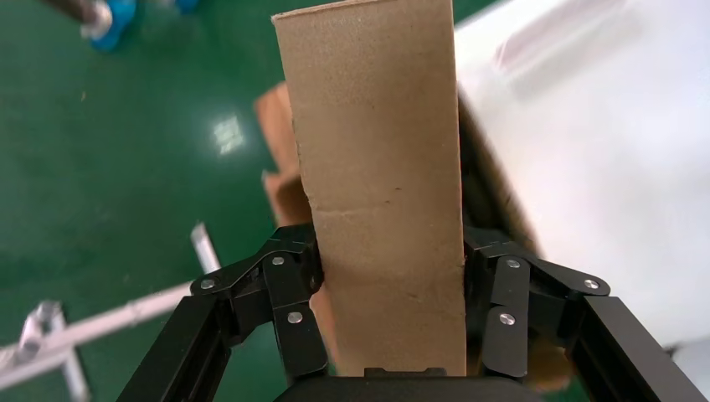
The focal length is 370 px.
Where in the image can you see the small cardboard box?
(377, 151)

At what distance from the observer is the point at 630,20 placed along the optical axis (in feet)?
1.604

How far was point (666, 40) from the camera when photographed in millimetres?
479

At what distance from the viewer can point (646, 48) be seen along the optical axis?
1.602 ft

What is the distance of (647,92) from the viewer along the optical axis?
0.496 meters

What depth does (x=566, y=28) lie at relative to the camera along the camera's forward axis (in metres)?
0.510

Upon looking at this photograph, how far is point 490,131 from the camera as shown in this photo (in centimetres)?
57.1

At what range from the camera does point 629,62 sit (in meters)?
0.499
